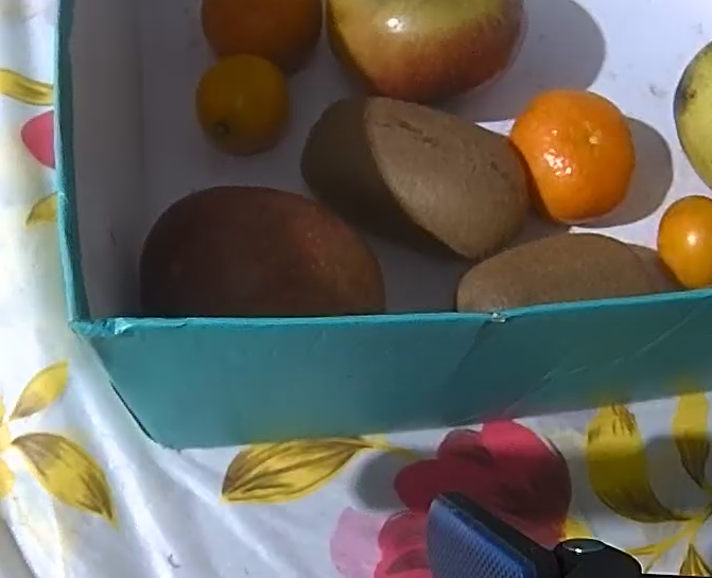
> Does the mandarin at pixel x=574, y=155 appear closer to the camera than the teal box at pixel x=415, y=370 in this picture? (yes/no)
No
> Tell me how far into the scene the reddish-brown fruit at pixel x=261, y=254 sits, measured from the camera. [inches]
7.7 inches
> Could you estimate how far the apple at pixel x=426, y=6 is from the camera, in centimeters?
23.9 centimeters
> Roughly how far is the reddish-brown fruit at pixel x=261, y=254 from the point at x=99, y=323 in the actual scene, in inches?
2.5 inches
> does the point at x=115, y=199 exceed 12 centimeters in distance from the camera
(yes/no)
Yes
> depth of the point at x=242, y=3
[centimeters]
26.2 centimeters
